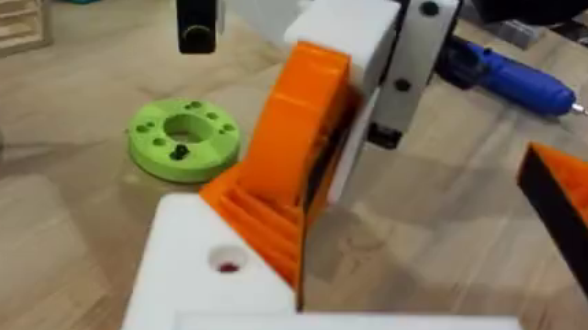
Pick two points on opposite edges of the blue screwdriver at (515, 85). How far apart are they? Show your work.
Actual size ≈ 4.6 cm
Endpoints: (510, 100), (523, 64)
Size in the image = √((523 − 510)² + (100 − 64)²) = 38 px
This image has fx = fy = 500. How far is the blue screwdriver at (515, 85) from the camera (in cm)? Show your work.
Depth = focal length × actual size / size in the image = 500 × 4.6 / 38 = 60.5 cm
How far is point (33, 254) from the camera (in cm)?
30.6
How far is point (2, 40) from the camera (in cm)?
45.1
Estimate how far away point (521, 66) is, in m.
0.610
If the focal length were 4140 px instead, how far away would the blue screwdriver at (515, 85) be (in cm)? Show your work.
Depth = focal length × actual size / size in the image = 4140 × 4.6 / 38 = 501.2 cm
